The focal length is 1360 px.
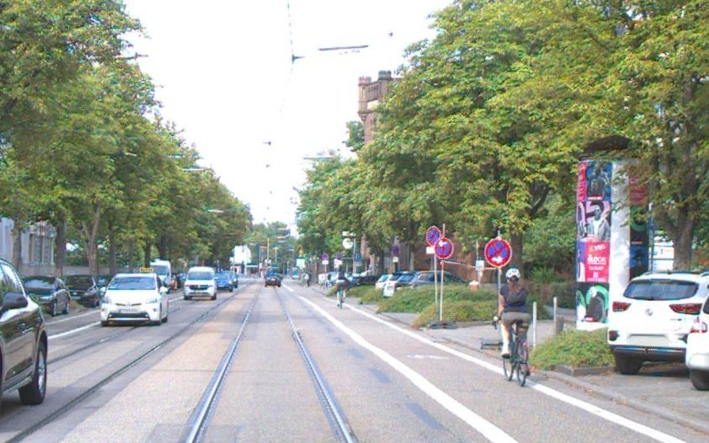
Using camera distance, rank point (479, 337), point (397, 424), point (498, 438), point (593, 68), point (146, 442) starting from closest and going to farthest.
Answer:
1. point (146, 442)
2. point (498, 438)
3. point (397, 424)
4. point (593, 68)
5. point (479, 337)

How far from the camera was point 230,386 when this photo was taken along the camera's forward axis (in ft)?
60.0

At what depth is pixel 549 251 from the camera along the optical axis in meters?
62.8

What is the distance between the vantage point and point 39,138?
137 feet

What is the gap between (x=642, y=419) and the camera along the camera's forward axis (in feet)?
50.4

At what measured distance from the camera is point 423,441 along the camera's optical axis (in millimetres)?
12575

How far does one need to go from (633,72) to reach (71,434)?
16.6 metres

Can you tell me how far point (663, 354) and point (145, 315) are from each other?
20.9 metres

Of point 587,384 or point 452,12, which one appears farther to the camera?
point 452,12

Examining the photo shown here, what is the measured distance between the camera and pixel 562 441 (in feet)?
42.7

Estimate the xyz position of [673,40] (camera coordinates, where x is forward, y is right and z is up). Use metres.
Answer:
(23.85, 5.47, 2.96)

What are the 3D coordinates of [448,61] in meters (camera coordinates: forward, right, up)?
(44.95, 3.04, 4.99)

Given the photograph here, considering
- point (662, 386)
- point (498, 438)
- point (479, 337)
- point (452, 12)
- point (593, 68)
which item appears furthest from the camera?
point (452, 12)

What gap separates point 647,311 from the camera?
2177 centimetres

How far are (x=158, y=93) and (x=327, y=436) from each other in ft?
185

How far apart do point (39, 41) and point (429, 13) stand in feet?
56.0

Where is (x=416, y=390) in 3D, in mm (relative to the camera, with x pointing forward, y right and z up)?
(18470, 838, -2181)

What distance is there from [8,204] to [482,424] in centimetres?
4378

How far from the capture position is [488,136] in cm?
4201

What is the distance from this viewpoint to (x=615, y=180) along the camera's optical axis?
29530 mm

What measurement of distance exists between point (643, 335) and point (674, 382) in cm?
138

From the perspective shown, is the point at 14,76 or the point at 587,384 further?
the point at 14,76

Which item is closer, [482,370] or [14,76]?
[482,370]
